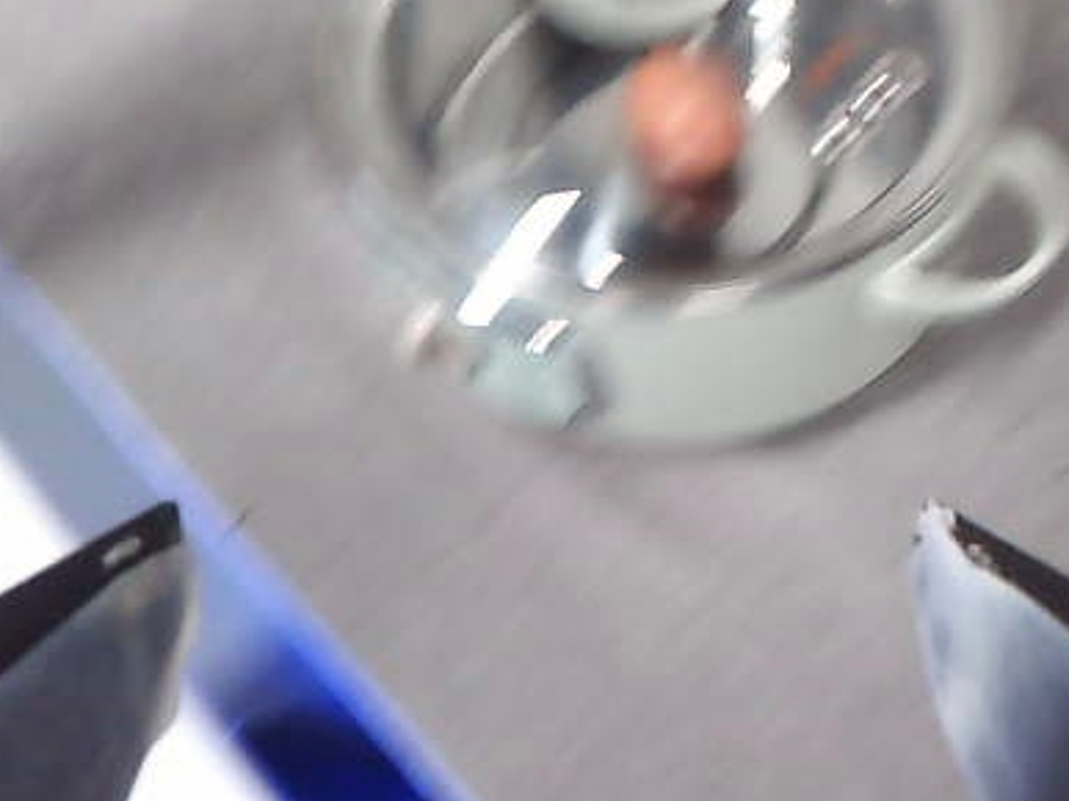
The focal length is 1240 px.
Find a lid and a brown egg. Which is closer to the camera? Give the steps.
Lid: pixel (633, 23), depth ≈ 39.7 cm
Brown egg: pixel (683, 98), depth ≈ 48.2 cm
Depths: 39.7 < 48.2
Closer: lid
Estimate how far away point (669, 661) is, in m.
0.464
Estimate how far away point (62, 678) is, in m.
0.099
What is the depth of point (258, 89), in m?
0.616
